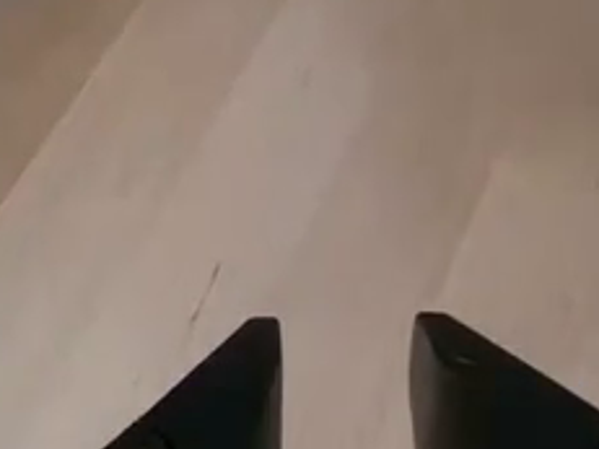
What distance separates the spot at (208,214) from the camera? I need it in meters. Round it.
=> 0.28
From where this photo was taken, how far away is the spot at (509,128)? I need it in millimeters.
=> 301
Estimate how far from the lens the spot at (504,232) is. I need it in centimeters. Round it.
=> 28
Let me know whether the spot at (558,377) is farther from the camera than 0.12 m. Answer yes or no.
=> Yes
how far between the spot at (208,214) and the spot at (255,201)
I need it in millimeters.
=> 16
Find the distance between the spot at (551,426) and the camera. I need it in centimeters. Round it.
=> 8
